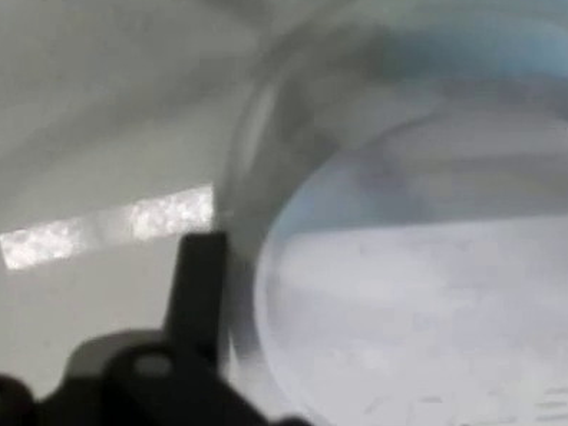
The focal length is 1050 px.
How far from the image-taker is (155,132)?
179 millimetres

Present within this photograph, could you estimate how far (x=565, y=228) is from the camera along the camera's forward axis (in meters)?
0.146

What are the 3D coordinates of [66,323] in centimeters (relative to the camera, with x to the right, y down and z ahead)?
(-4.0, 2.0, 19.7)

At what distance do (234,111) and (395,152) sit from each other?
0.044m

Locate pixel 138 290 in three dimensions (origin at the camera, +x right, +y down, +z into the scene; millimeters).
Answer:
(-27, 14, 193)

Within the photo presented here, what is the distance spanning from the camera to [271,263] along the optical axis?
148mm

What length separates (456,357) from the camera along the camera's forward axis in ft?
0.512

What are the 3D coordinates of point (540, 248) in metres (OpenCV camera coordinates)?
(0.036, 0.005, 0.147)

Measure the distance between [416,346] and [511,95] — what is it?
4.1 cm

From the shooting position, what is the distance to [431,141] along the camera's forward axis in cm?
13.9

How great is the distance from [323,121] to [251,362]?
39 mm

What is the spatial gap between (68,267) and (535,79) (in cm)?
9.5

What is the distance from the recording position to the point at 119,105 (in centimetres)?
17.7

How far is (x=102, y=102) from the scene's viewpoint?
0.581 feet

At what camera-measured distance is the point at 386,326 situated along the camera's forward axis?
0.153 metres

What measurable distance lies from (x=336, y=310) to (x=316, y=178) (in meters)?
0.022

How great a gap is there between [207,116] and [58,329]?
52 mm

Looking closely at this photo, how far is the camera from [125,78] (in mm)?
175
